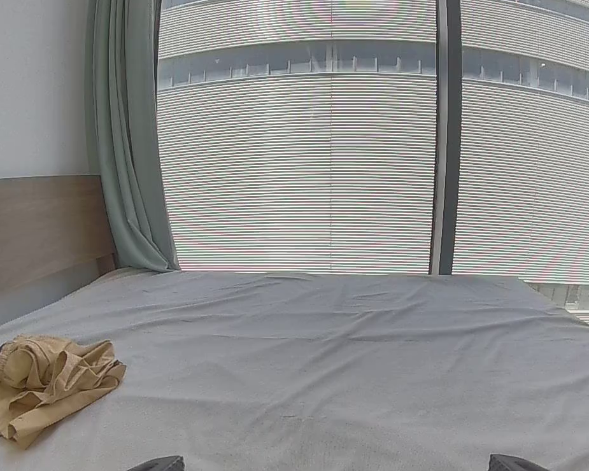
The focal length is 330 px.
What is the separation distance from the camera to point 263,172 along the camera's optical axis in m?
1.579

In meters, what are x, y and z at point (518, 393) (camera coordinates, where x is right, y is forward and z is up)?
(0.421, 0.484, -0.286)

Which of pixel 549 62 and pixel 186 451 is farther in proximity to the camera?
pixel 549 62

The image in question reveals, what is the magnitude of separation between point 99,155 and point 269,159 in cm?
80.0

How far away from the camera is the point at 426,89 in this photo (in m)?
1.458

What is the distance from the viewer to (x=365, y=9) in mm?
1445

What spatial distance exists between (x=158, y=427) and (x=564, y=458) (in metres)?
0.644

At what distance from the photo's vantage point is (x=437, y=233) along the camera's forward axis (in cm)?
145.0

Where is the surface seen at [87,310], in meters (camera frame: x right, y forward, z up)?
(-0.708, 1.010, -0.229)

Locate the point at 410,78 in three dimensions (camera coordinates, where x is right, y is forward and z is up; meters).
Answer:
(0.527, 1.462, 0.761)

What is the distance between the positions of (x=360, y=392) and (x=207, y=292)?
0.804 m

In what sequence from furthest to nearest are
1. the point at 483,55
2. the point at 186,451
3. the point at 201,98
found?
the point at 201,98
the point at 483,55
the point at 186,451

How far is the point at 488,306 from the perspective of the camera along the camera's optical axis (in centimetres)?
96.0

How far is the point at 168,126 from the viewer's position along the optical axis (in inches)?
62.87

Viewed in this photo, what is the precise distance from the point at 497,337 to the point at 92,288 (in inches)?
58.74

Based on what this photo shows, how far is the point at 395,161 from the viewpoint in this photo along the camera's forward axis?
1.517m

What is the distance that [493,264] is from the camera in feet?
4.521

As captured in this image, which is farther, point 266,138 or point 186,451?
point 266,138

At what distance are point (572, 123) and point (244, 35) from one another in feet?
5.323

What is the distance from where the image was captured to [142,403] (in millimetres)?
538

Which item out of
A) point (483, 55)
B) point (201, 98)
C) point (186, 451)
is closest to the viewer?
point (186, 451)

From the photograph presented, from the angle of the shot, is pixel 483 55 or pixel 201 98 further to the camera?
pixel 201 98

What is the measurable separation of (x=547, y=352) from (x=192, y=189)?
1.574 metres
